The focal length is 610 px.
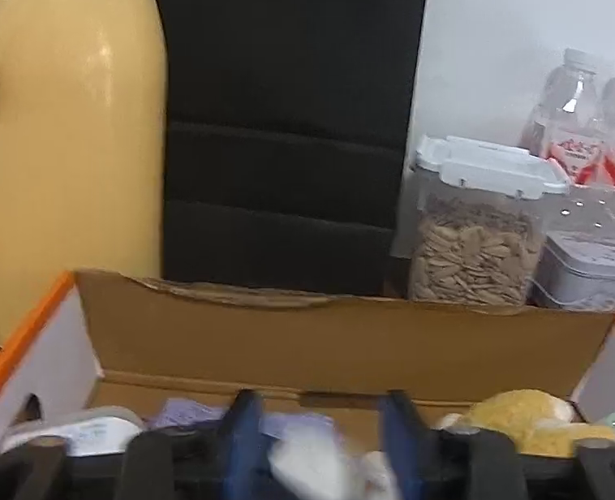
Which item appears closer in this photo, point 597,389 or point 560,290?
point 597,389

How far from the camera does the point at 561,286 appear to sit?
474mm

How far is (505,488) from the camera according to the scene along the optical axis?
80 millimetres

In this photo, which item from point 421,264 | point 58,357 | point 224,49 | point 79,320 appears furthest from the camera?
point 421,264

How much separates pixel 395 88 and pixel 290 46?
8.4 centimetres

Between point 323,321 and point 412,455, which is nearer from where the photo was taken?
point 412,455

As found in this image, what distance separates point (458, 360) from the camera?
34.7 cm

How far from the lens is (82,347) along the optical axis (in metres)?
0.32

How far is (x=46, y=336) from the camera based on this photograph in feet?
0.90

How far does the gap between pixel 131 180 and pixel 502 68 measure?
1.197 feet

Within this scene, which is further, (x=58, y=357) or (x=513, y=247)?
(x=513, y=247)

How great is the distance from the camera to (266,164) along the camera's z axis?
46.2 cm

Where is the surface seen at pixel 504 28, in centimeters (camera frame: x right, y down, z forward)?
(18.4, -20.9, 52.2)

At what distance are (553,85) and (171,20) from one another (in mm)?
350

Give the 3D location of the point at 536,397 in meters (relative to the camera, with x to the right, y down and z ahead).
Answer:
(0.105, 0.068, 0.259)

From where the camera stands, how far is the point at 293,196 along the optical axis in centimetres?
46.9

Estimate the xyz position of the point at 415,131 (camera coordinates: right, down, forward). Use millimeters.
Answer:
(102, -112, 564)

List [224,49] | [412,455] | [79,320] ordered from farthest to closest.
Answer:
1. [224,49]
2. [79,320]
3. [412,455]

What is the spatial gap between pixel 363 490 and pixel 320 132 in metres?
0.30

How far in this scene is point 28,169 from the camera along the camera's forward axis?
318 millimetres

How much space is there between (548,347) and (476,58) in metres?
0.30

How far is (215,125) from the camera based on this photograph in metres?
0.46
